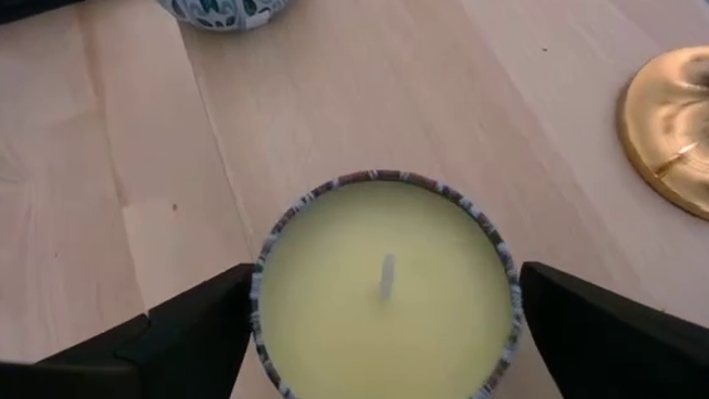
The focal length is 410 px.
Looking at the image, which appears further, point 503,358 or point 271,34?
point 271,34

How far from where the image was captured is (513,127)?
0.142 metres

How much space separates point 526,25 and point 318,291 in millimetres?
134

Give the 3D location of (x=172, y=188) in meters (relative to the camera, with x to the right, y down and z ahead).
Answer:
(-0.134, -0.008, 0.296)

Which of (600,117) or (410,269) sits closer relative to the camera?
(410,269)

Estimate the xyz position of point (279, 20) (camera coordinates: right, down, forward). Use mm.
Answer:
(-30, -70, 160)

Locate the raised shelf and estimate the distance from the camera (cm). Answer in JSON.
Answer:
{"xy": [94, 207], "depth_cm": 29.1}

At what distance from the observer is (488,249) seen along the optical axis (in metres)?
0.091

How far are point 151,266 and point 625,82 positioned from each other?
284 millimetres

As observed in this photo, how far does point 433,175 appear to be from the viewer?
5.31 inches

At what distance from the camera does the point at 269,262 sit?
9.1cm

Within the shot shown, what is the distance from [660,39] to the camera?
15.5cm

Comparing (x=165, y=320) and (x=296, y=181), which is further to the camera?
(x=296, y=181)

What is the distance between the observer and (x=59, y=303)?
26.6 centimetres

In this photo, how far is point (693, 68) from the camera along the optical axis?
13.8 cm

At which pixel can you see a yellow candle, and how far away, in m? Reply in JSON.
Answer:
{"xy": [383, 300], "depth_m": 0.090}

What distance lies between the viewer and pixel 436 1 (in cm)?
16.3

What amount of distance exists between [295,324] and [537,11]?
0.495 feet

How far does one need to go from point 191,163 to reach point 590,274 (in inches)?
10.64
